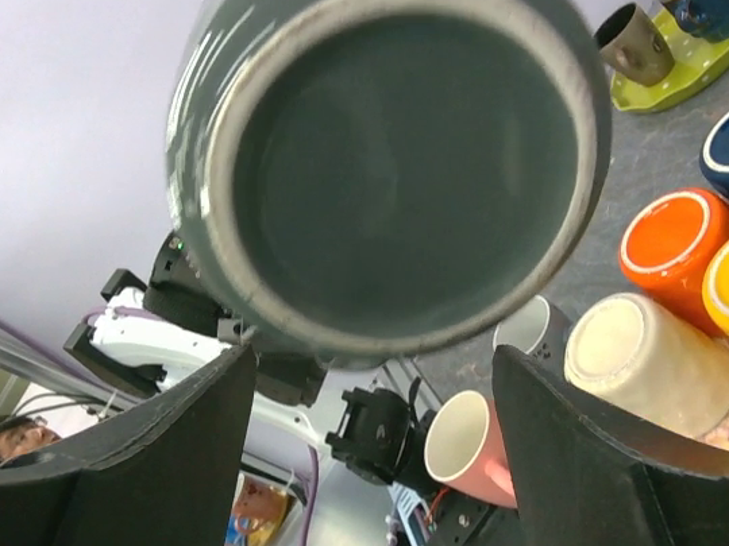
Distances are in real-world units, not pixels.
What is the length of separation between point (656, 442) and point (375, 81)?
75 mm

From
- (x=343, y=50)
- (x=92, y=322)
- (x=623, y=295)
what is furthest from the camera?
(x=92, y=322)

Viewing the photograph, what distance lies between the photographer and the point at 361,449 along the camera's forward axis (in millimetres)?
521

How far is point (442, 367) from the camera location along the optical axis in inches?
29.01

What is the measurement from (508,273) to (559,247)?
0.039 ft

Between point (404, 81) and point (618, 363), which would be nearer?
point (404, 81)

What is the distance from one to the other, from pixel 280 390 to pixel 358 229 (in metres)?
0.288

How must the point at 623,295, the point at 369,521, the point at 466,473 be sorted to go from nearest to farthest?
the point at 623,295
the point at 466,473
the point at 369,521

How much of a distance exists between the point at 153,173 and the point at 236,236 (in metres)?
0.713

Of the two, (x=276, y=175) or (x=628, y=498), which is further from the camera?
(x=276, y=175)

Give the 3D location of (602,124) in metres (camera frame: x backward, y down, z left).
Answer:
(-0.100, -0.029, -0.046)

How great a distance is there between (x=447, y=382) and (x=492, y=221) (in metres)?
0.622

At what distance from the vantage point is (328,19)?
8.4 centimetres

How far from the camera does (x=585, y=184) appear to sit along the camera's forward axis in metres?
0.102

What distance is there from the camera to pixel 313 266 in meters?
0.104

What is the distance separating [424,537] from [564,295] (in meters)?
0.309

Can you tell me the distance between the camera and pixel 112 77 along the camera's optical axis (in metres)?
0.700

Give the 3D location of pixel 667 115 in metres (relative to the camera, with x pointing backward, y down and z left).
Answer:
(-0.595, -0.182, -0.349)

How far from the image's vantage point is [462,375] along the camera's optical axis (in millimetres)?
680

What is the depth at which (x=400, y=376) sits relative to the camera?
81.8cm

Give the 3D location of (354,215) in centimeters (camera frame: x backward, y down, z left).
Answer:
(-10.3, -1.1, 0.2)

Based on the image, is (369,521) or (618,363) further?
(369,521)

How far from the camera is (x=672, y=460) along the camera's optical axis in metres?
0.068
